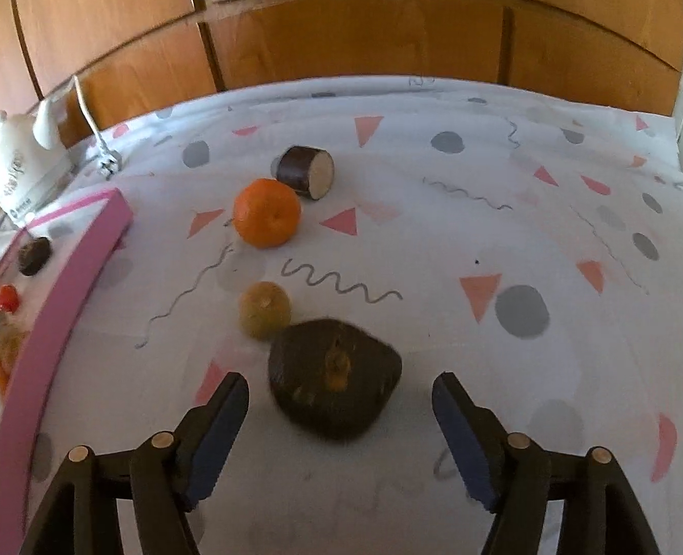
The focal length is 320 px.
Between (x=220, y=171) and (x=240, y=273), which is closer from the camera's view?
(x=240, y=273)

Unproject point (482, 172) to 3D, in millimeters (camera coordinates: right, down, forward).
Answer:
(111, -84, 223)

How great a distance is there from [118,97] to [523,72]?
596 millimetres

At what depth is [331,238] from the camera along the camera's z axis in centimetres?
19.0

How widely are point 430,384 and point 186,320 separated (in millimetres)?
127

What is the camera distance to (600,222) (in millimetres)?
184

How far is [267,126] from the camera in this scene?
0.833ft

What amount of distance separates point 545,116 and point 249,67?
38.5cm

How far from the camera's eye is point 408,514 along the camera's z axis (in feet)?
0.293

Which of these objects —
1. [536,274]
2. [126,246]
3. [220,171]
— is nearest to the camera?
[536,274]

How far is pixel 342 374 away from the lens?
0.108 metres

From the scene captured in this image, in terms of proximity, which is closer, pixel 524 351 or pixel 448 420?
pixel 448 420

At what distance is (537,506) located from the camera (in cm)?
4.4

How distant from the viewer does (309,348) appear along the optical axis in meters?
0.113

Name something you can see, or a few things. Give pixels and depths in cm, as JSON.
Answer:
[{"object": "patterned cloth", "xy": [552, 241], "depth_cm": 17.3}, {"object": "dark brown fruit", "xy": [334, 384], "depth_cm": 10.6}, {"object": "tangerine", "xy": [267, 212], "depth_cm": 16.9}, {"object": "small yellowish fruit", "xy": [265, 310], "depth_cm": 13.3}]

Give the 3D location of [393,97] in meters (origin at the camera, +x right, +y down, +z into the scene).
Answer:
(0.061, -0.213, 0.326)

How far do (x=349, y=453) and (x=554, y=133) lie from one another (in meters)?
0.308

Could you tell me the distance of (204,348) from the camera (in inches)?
5.63
